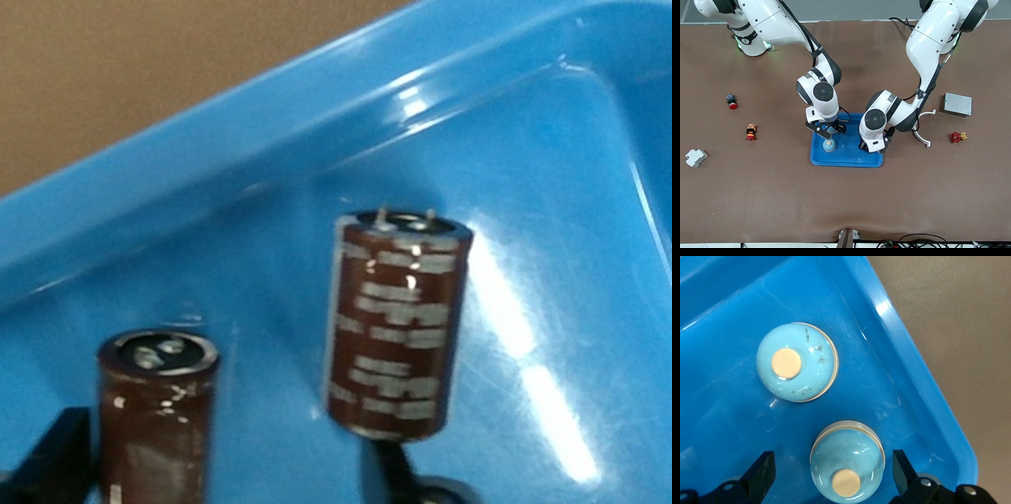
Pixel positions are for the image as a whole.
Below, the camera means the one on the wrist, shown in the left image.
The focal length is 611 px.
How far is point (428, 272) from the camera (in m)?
0.120
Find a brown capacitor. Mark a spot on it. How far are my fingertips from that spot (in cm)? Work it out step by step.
Where the fingertips would meet: pixel (225, 455), depth: about 16.4 cm
Brown capacitor: pixel (155, 447), depth: about 13.2 cm
Forward = object depth - fingertip depth = 13.2 - 16.4 = -3.2 cm
Right of the fingertips: about -1.3 cm
Down from the fingertips: about -1.4 cm
Distance = sqrt(forward^2 + right^2 + down^2) = sqrt((-3.2)^2 + (-1.3)^2 + (-1.4)^2) = 3.7 cm
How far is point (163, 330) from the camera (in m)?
0.153
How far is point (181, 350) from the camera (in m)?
0.141
